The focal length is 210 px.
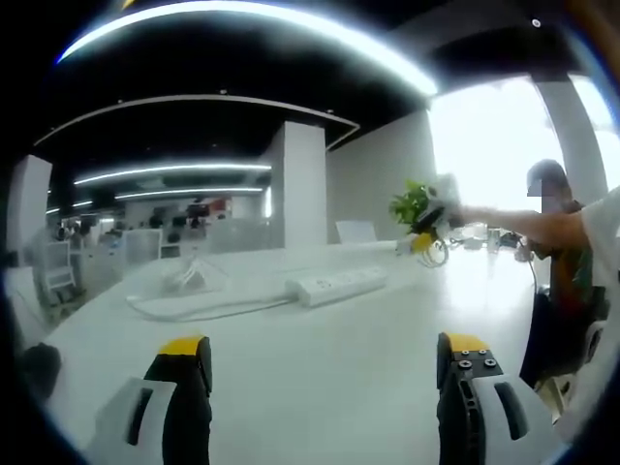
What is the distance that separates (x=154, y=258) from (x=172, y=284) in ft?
5.04

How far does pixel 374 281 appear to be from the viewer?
0.38 meters

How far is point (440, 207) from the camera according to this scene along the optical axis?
38.4 centimetres

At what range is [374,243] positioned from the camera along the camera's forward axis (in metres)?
1.31

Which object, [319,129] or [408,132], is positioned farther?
[319,129]

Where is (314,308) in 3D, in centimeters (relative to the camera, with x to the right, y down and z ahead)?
(-0.5, 10.3, 30.0)

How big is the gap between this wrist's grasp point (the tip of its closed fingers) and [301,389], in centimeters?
6.6

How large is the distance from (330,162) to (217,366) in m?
4.08

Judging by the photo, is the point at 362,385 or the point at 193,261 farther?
the point at 193,261

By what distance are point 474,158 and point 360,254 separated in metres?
1.93

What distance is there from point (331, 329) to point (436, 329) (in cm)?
13.0

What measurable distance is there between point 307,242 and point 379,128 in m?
2.07

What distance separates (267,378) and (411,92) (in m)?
3.00

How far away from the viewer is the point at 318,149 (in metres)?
2.91

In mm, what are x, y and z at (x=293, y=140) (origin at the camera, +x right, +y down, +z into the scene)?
(-360, -1464, 2734)

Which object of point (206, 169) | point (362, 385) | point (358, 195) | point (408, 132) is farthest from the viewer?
point (206, 169)

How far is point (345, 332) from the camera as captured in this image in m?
0.22

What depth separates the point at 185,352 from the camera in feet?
0.24

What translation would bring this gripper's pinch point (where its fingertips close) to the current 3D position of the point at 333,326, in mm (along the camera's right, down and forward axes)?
(23, 56, 114)

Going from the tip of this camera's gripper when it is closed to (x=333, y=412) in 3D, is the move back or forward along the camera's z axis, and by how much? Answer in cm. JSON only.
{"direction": "back", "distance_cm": 2.1}

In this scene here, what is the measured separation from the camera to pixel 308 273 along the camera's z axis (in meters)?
0.54

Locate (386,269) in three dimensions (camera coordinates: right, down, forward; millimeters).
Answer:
(191, 80, 545)

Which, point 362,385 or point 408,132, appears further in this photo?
point 408,132

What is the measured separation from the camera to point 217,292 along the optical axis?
367mm

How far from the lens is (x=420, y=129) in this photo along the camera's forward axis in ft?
6.89

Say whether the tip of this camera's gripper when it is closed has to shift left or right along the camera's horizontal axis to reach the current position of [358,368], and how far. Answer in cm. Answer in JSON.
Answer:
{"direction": "right", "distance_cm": 3.9}

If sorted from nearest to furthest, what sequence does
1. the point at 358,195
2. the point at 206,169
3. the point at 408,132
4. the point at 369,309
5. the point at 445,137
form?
1. the point at 369,309
2. the point at 445,137
3. the point at 408,132
4. the point at 358,195
5. the point at 206,169
